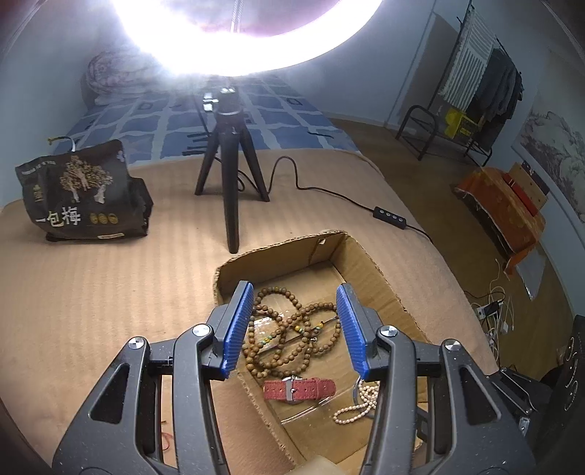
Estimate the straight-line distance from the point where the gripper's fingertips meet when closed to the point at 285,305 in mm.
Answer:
129

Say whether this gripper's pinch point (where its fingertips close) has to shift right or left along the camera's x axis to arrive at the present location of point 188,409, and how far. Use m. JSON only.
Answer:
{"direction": "left", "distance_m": 0.027}

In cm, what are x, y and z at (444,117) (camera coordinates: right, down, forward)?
(136.5, -101.9, 150.9)

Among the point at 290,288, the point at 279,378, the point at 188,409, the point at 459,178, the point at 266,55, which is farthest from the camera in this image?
the point at 459,178

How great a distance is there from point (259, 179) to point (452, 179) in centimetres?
180.8

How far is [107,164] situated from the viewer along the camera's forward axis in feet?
0.61

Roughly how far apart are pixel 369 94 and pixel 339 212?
1.67m

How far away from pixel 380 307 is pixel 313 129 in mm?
559

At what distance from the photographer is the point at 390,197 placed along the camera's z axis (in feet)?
1.52

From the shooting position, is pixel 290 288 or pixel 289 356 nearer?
pixel 289 356

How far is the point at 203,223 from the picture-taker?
312 millimetres

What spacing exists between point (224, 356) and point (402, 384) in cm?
6.0

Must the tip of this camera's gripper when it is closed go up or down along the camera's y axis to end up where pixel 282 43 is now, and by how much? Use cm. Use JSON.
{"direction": "up", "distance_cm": 20.9}

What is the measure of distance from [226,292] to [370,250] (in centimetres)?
22.6

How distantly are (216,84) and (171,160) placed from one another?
262 mm

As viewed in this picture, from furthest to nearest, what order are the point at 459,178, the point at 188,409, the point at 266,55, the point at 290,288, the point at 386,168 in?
the point at 459,178
the point at 386,168
the point at 290,288
the point at 266,55
the point at 188,409

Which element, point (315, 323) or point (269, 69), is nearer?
point (269, 69)

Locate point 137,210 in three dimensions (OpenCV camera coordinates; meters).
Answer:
(-0.206, -0.026, 0.246)

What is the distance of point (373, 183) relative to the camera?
0.48 m

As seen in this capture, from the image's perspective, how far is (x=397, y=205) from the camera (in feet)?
1.47

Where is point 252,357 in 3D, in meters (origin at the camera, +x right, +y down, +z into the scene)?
(-0.040, 0.123, 0.191)

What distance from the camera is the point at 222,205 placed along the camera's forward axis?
0.34 m

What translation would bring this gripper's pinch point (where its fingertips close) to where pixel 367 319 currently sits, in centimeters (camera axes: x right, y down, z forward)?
(3.1, 0.3, -4.5)

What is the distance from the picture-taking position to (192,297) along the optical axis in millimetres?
236

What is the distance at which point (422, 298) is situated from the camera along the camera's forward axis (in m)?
0.30

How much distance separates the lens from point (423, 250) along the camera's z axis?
0.37 metres
